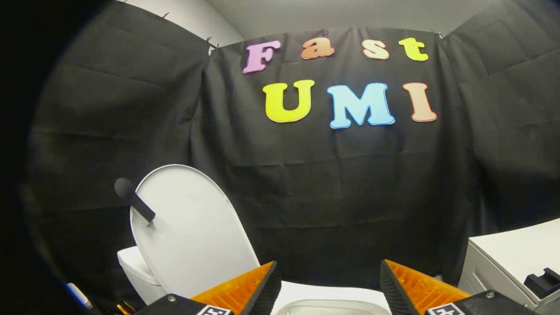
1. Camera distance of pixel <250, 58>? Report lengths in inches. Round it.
Approximately 54 inches
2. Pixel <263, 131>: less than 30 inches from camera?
No
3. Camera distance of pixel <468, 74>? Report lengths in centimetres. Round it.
Approximately 78 centimetres
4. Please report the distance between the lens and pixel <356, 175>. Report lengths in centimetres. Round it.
Approximately 102 centimetres
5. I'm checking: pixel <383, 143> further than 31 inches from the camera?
Yes
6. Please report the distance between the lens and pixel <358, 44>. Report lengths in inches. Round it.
Approximately 45 inches
